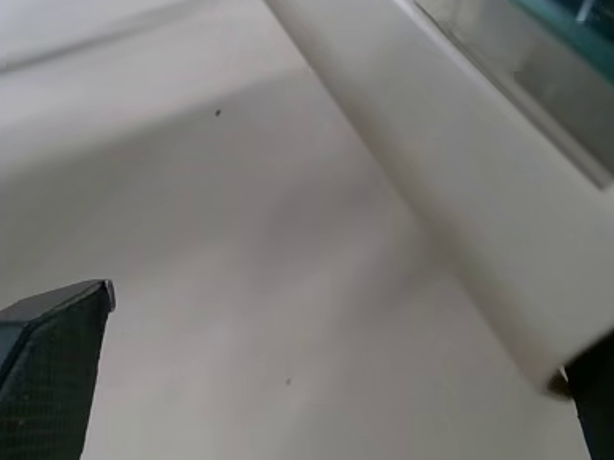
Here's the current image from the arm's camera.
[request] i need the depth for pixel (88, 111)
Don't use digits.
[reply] twenty-seven centimetres
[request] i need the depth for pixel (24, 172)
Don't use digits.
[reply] twenty-four centimetres
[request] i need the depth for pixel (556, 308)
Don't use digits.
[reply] eight centimetres
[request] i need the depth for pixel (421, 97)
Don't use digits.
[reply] ten centimetres
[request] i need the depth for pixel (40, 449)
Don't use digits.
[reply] seven centimetres
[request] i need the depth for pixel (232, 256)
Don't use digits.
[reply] twenty-one centimetres
